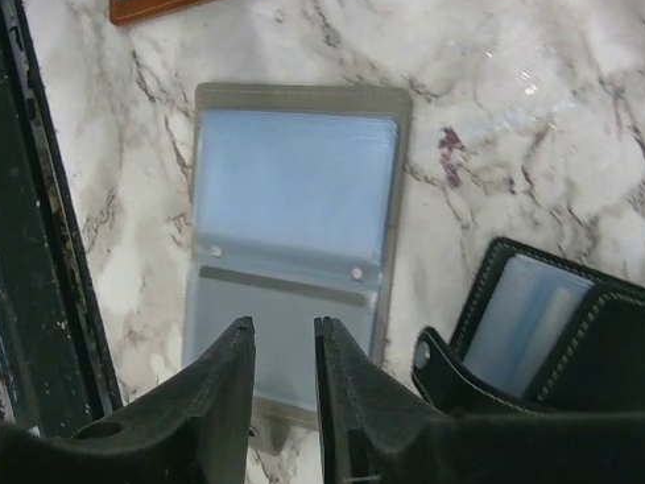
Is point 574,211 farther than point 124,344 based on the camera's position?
No

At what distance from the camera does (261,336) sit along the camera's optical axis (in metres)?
0.244

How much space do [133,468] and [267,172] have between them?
196 mm

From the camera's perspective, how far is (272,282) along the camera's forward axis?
0.787 feet

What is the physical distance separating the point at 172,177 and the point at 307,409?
0.136 m

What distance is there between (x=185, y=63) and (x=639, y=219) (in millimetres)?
215

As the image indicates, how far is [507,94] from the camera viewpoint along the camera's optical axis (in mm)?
210

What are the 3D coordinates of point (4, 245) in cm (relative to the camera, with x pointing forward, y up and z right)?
(31.6, -0.2, -19.9)

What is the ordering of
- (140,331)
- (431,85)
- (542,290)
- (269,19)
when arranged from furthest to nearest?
(140,331)
(269,19)
(431,85)
(542,290)

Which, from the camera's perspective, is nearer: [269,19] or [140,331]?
[269,19]

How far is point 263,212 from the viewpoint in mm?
239

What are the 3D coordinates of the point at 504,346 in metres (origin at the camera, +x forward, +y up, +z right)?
(0.193, -0.039, 0.068)

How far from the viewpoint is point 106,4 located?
27.6 centimetres

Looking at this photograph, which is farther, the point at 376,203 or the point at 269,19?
the point at 269,19

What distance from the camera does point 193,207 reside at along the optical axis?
0.254 m

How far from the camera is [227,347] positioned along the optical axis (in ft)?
0.383

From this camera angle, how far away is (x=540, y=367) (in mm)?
166

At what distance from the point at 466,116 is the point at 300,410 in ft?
0.495

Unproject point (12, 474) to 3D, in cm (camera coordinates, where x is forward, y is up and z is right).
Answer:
(3.6, -1.7, -2.2)

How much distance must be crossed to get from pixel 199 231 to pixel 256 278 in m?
0.038

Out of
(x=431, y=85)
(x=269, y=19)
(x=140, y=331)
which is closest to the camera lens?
(x=431, y=85)

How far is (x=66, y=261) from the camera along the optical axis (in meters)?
0.301

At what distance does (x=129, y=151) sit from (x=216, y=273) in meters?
0.087
